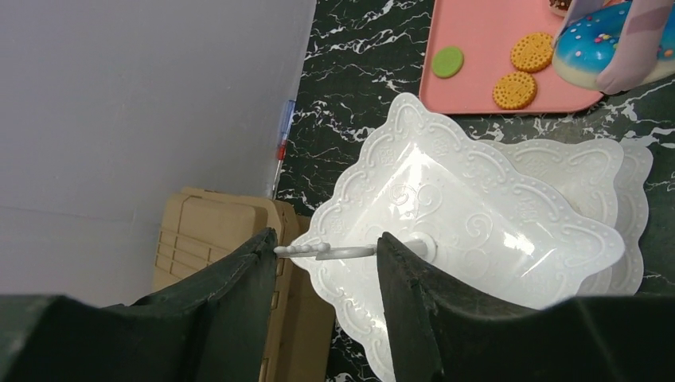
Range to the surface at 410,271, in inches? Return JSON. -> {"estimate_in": 3.8}
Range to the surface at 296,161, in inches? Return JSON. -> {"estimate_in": 25.8}
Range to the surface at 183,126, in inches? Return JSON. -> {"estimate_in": 21.9}
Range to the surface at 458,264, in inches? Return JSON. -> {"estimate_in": 7.7}
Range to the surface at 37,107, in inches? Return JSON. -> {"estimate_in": 16.8}
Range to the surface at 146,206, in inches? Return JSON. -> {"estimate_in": 21.1}
